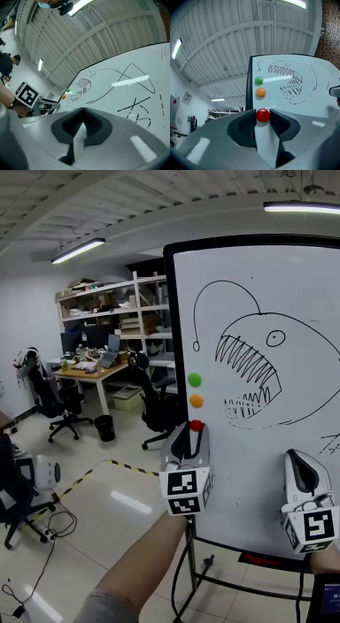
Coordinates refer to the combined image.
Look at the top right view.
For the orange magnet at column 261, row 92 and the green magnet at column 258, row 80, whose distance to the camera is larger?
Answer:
I think the green magnet.
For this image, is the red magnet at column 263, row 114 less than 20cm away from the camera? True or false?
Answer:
true
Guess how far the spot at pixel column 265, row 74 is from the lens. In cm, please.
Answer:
Close to 19.4cm.
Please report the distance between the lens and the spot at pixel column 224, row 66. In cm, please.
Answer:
It's 161.2cm away.
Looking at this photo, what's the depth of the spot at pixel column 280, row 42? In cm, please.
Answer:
About 104.0cm from the camera.
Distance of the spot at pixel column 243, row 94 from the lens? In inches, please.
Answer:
About 116.3in from the camera.
